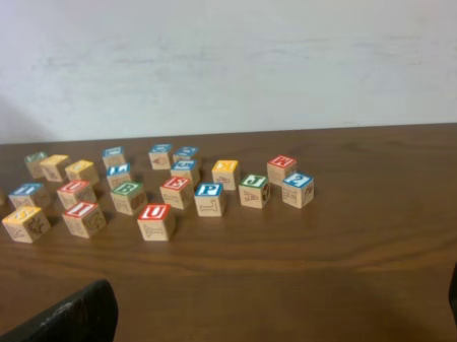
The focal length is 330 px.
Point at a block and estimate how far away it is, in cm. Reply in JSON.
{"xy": [26, 223], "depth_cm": 37.5}
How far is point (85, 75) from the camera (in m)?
0.58
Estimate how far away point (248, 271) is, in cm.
32.7
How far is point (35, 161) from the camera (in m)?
0.51
